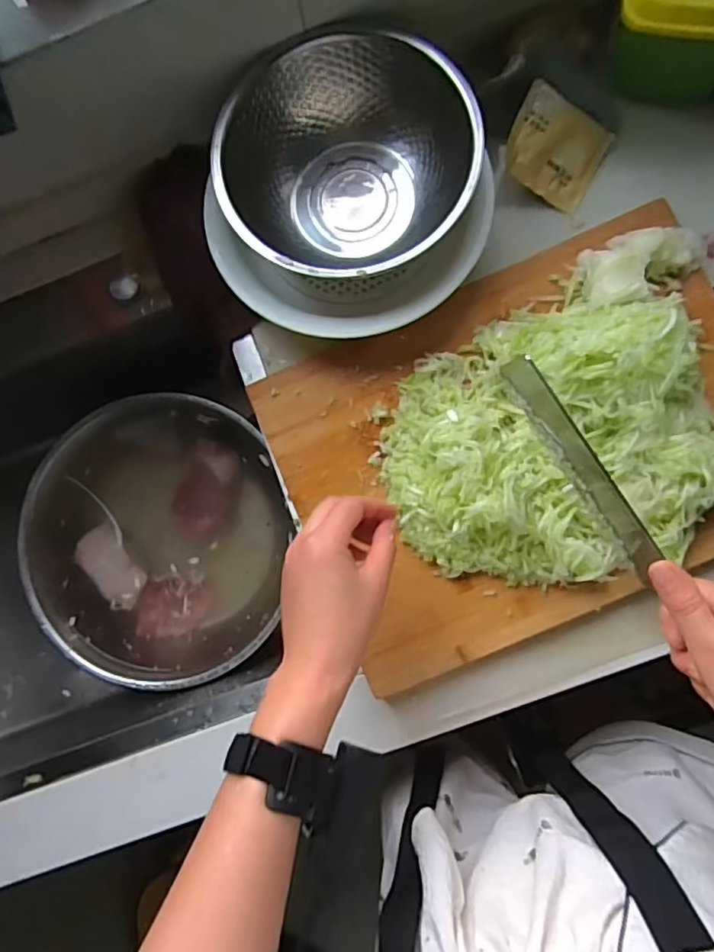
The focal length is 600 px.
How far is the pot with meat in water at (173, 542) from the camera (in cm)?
69.0
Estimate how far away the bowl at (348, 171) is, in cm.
50.1
